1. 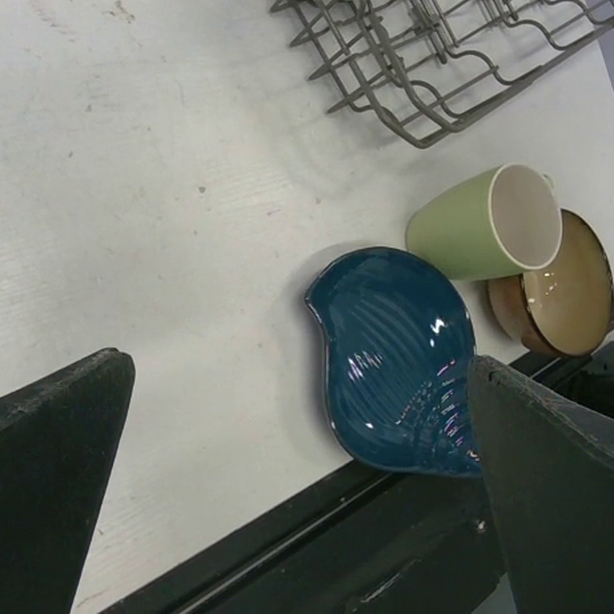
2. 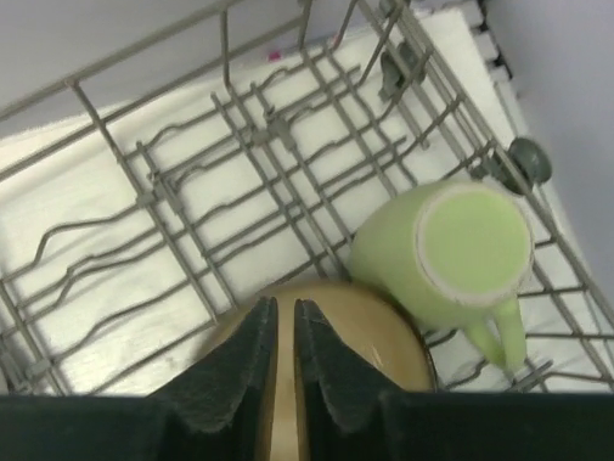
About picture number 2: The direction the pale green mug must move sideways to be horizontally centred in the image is left.
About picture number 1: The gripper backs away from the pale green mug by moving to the left.
